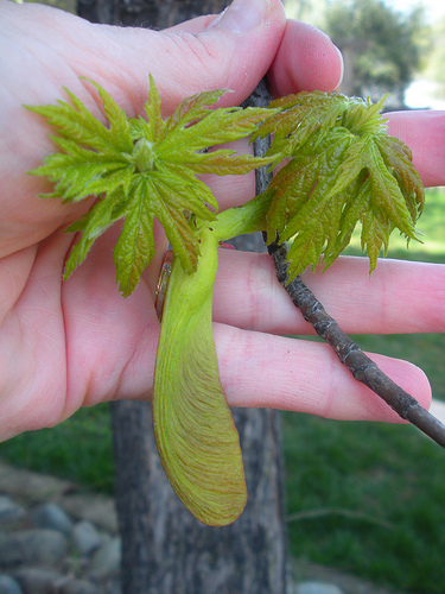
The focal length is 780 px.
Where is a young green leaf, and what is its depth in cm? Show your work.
Location: (144, 172)
Edges: (44, 196), (269, 113)
Apparent size = sqrt((269 - 44)^2 + (196 - 113)^2) = 240 px
True size ≈ 5.1 cm
Depth = focal length * true size / apparent size = 780 * 5.1 / 240 = 16.6 cm
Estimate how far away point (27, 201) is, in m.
0.18
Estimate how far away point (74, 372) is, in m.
0.21
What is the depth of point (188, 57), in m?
0.19
